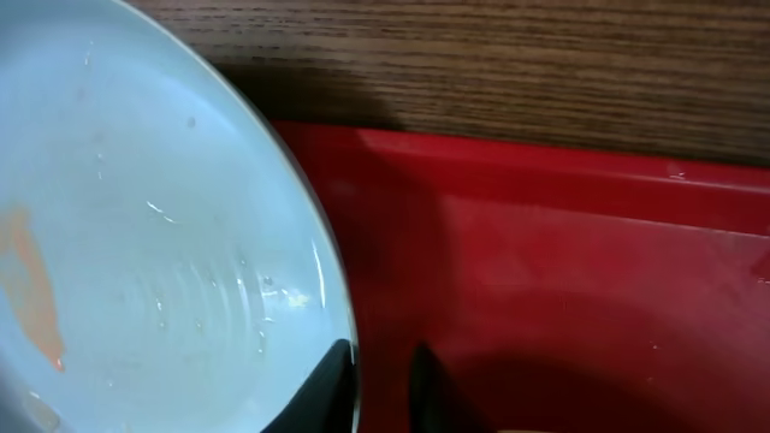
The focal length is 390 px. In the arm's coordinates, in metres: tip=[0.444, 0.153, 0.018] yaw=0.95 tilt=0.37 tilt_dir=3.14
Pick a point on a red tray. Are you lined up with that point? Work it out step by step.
Red tray: at (568, 264)
Going straight down, the gripper lands at: (399, 317)
Error right in the image ≈ 0.047 m
Error up in the image ≈ 0.020 m
Image right, in the arm's axes = (cos(yaw), sin(yaw)) = (cos(0.95), sin(0.95)) = (0.582, 0.813)
Image up, in the arm's axes = (-sin(yaw), cos(yaw)) = (-0.813, 0.582)
Move = error right * image right + error up * image up = 0.047 * (0.582, 0.813) + 0.020 * (-0.813, 0.582) = (0.011, 0.050) m
Goal = tip + move = (0.444, 0.153) + (0.011, 0.050) = (0.455, 0.203) m
Distance to move = sqrt(0.011^2 + 0.050^2) = 0.051 m
Lined up (within 0.02 m)? 0.051 >= 0.02, so no
